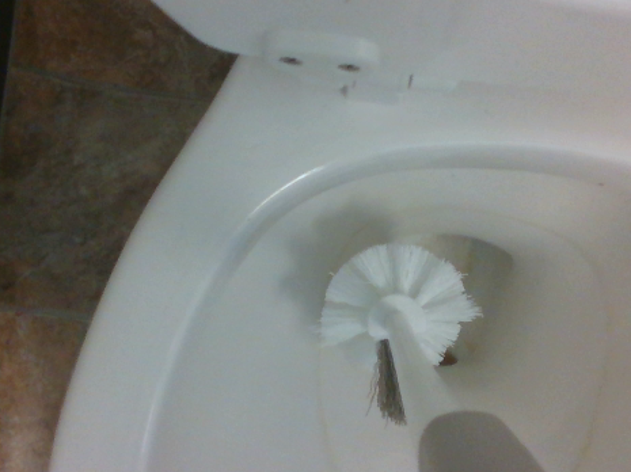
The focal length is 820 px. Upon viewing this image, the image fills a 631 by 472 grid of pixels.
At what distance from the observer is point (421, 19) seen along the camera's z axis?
245 mm

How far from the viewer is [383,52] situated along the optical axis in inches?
10.52

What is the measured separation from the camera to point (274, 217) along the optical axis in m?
0.32

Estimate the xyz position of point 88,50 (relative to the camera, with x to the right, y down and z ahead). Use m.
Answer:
(-0.191, -0.156, 0.686)

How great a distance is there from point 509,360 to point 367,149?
280 millimetres

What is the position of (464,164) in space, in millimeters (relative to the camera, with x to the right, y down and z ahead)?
(60, -29, 333)

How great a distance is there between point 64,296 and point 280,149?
418 mm

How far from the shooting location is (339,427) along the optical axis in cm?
47.6

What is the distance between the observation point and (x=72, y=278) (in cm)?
67.6

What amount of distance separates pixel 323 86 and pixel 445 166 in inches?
2.65

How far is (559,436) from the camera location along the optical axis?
0.50 meters

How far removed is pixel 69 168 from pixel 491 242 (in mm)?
356

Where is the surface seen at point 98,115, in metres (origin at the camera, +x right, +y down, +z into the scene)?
(-0.182, -0.101, 0.684)

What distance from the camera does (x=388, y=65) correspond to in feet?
0.91

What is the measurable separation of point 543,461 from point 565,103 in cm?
26.2

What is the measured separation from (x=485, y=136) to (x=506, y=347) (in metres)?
0.27

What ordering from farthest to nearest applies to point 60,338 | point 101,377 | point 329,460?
point 60,338, point 329,460, point 101,377

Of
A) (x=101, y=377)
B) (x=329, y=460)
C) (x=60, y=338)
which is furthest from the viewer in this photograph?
(x=60, y=338)

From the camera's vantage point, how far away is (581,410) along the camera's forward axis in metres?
0.49

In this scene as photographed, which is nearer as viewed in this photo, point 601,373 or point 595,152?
point 595,152

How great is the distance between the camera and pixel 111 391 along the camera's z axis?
0.31 m

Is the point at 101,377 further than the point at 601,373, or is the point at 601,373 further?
the point at 601,373

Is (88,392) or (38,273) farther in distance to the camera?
(38,273)
